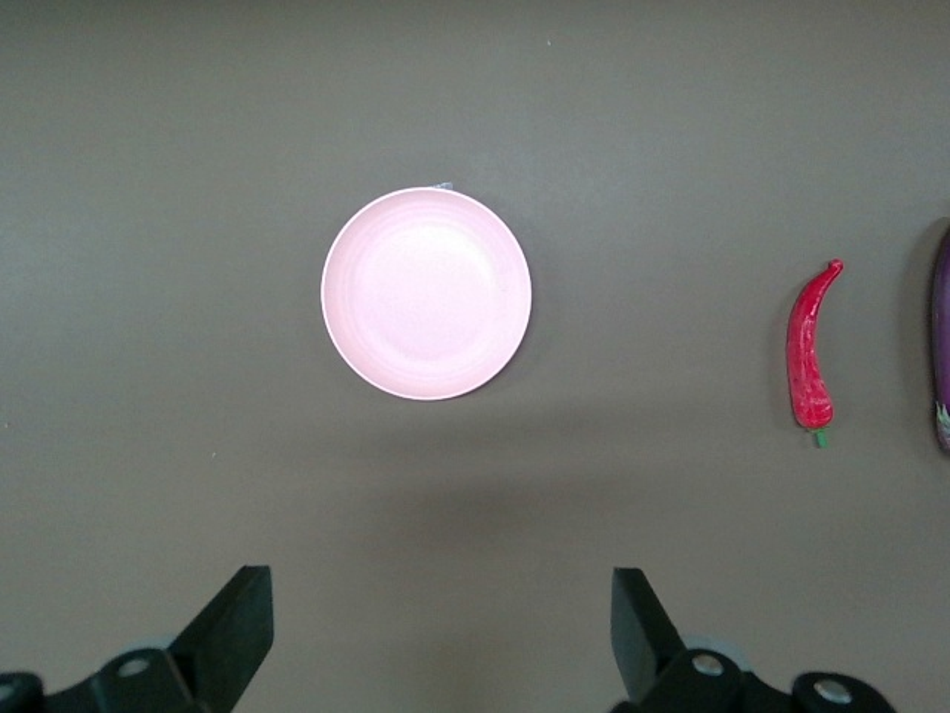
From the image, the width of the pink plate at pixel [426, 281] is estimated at 19.8 cm.
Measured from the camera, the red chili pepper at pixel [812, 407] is 53.9 cm away.
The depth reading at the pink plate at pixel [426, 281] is 55.6 cm.
